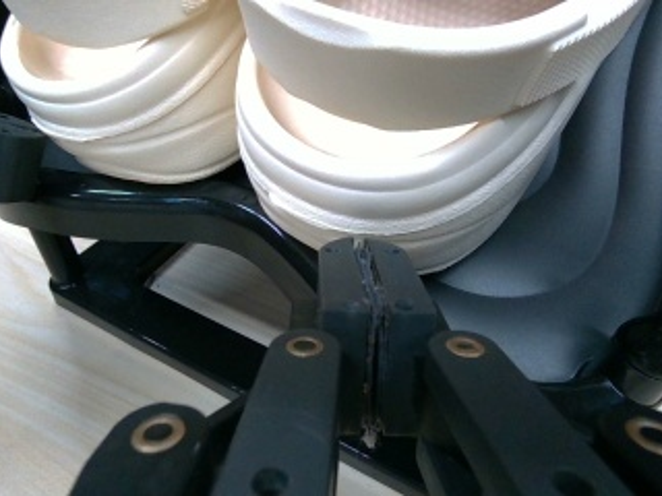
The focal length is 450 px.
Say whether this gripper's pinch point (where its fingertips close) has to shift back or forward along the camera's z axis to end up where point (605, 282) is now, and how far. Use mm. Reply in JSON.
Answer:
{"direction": "forward", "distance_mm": 19}

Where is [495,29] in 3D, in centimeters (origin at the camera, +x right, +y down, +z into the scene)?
(2.8, -3.8, 7.8)

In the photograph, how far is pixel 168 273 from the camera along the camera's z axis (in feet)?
0.912

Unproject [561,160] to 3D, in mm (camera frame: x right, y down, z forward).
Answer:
(77, -30, 152)

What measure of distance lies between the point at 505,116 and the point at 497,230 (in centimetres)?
5.5

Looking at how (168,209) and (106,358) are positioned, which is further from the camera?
(106,358)

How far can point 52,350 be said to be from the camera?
0.234 m

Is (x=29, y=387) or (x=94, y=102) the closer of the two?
(x=94, y=102)

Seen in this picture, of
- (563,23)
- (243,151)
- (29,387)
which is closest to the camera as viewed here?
(563,23)

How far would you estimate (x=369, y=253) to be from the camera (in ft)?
0.330

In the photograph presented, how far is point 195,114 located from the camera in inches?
5.32

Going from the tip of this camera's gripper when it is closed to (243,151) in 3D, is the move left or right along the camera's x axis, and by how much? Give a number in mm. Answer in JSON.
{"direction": "left", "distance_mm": 30}

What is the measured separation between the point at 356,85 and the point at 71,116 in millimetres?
90

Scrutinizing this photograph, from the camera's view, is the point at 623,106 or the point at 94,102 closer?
the point at 94,102

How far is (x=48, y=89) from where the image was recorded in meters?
0.125

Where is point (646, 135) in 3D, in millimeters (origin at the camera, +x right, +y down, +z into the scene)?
(105, -37, 151)

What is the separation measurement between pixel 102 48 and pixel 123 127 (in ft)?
0.071

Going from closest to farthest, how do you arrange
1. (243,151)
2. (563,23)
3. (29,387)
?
(563,23)
(243,151)
(29,387)

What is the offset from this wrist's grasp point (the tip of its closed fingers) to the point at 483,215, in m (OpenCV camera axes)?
(0.033, -0.015, 0.003)

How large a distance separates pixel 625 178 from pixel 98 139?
0.544ft

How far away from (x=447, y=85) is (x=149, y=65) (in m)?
0.083

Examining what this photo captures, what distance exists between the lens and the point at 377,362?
0.083m

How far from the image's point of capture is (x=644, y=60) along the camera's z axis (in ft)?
0.535

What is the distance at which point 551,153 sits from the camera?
0.504ft

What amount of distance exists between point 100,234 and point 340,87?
0.381 ft

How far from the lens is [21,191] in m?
0.139

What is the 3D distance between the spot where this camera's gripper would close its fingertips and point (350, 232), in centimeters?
1.9
